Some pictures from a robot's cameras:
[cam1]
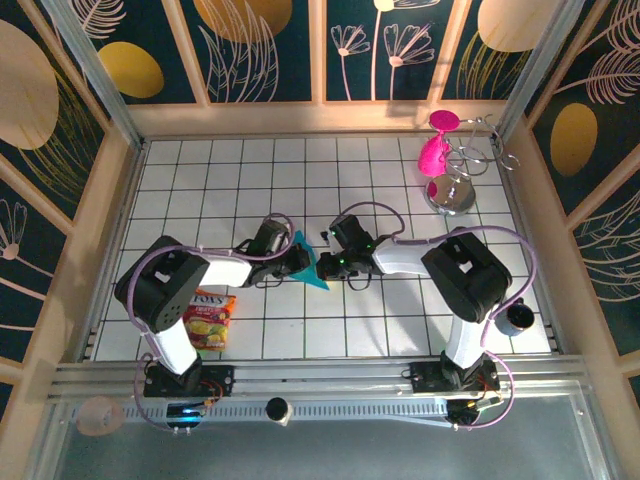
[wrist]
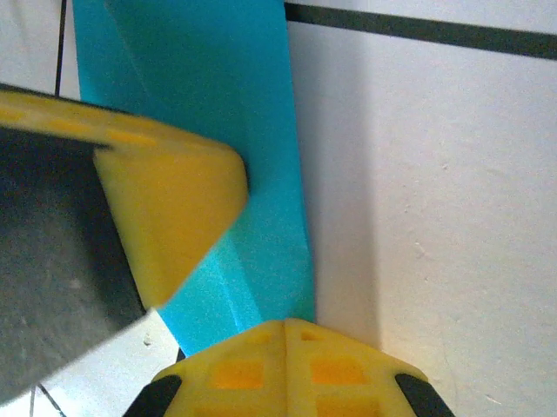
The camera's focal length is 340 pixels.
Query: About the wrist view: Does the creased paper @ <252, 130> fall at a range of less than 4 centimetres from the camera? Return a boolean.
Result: False
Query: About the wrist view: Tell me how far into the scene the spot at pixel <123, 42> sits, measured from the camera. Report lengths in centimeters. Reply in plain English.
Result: The spot at pixel <123, 42> sits about 10.3 centimetres away.
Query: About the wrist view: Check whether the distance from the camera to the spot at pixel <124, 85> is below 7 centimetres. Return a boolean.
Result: False
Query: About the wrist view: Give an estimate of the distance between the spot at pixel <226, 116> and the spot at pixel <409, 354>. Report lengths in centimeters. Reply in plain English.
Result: Best guess: 6.8 centimetres.
